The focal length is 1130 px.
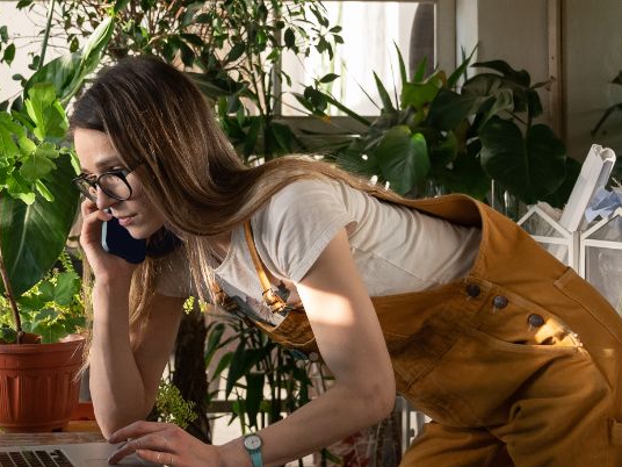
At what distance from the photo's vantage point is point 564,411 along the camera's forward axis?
174 cm

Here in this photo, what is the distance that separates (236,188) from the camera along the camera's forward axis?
5.55 ft

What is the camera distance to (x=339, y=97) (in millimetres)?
3465

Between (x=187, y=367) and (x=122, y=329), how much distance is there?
0.94 metres

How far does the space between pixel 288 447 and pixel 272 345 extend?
4.60 feet

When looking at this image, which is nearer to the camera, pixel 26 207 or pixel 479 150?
pixel 26 207

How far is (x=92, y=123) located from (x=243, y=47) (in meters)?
1.24

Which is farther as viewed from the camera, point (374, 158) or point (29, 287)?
point (374, 158)

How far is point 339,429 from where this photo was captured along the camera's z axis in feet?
5.22

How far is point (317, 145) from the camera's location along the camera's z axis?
10.4 feet

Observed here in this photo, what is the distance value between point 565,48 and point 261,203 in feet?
5.88

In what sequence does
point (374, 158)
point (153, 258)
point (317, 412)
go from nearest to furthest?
point (317, 412), point (153, 258), point (374, 158)

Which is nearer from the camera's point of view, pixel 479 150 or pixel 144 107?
pixel 144 107

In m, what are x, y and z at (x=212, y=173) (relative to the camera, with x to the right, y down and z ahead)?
(-0.15, -0.09, 1.72)

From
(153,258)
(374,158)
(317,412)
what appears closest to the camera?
(317,412)

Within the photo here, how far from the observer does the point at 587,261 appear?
8.51 ft

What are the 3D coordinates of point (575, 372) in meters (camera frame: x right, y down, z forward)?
(0.39, 0.21, 1.75)

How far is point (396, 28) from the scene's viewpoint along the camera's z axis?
3423mm

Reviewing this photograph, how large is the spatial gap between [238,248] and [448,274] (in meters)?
0.35

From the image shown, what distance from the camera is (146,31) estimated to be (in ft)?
8.87

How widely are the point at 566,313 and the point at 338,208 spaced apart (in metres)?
0.42

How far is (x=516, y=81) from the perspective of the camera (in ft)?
9.93

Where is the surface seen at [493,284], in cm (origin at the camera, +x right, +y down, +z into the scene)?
(28, 8, 176)
